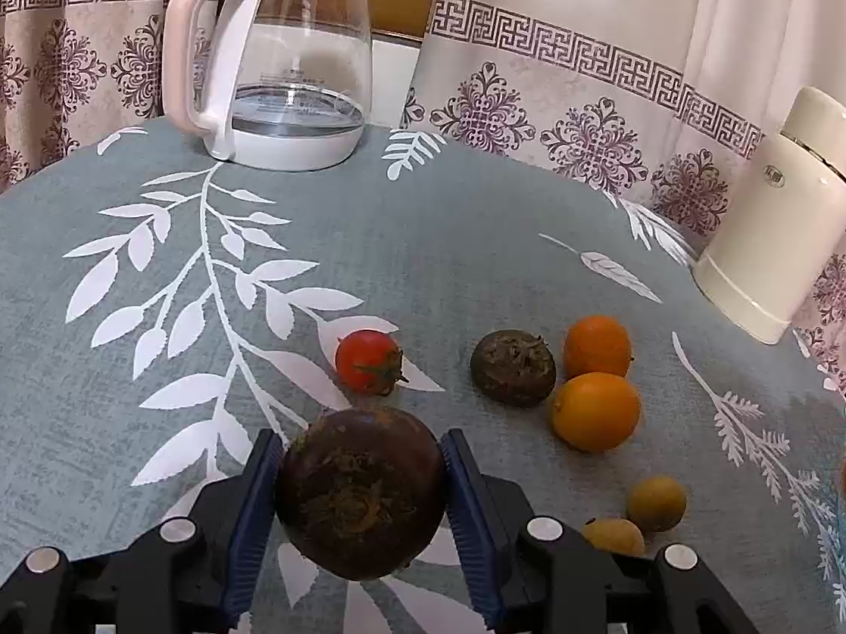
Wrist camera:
Which of the cherry tomato located at 368,361 or the dark brown round fruit located at 360,494 would a ball rolled straight from the camera at constant speed take longer to hit, if aimed at each in turn? the cherry tomato
Would an on-camera flash light the dark brown round fruit located at 360,494 less strongly than the cherry tomato located at 368,361? no
If your eyes travel up the frame, which of the dark brown round fruit located at 360,494 or the cherry tomato located at 368,361 is the final one they meet? the cherry tomato
